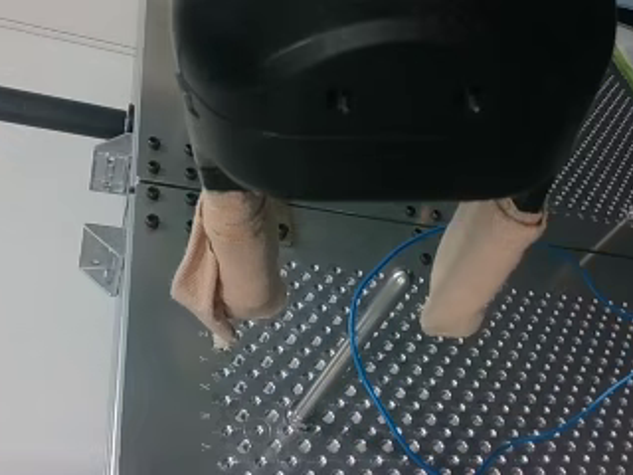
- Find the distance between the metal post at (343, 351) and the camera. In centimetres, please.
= 33.6
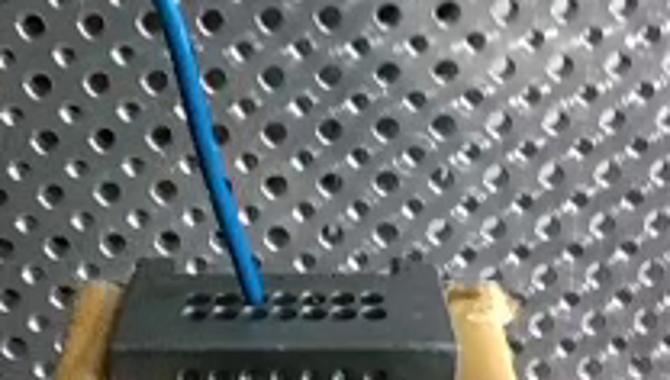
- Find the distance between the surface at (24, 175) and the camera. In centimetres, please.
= 33.8
